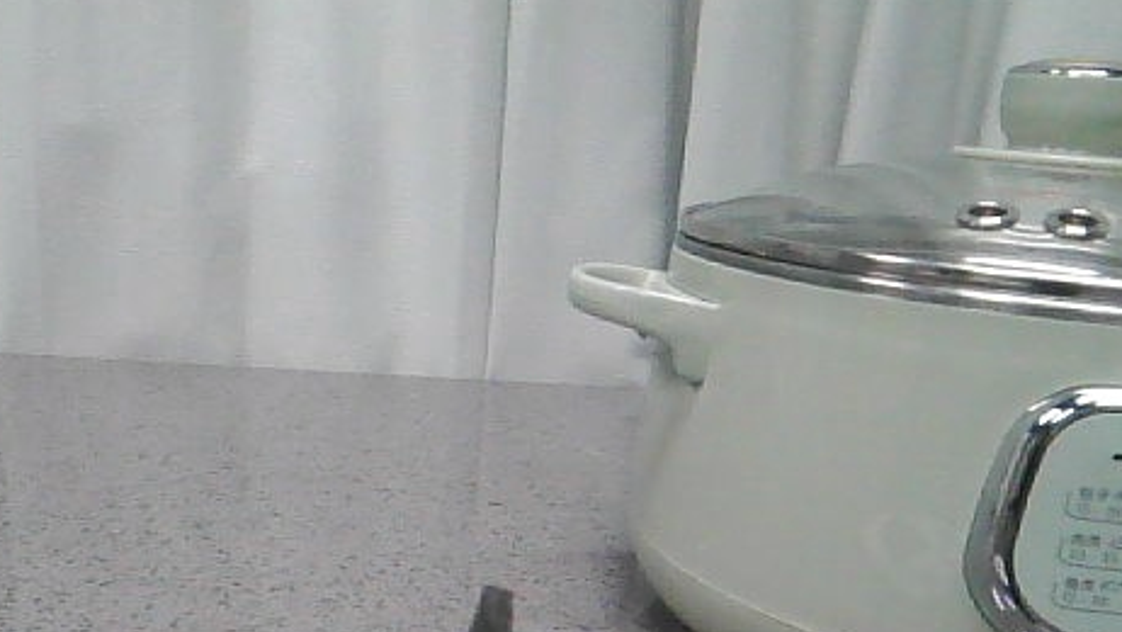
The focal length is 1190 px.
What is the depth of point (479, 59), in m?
0.721
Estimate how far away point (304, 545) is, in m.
0.476
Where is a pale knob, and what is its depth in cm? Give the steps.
Location: (1077, 105)
Endpoints: (1077, 153), (1084, 61)
Apparent span = √((1084 - 1077)² + (153 - 61)²) = 92 px
Actual span ≈ 2.7 cm
Distance from the camera = focal length · actual span / apparent span = 1190 · 2.7 / 92 = 34.9 cm
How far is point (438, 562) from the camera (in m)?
0.468
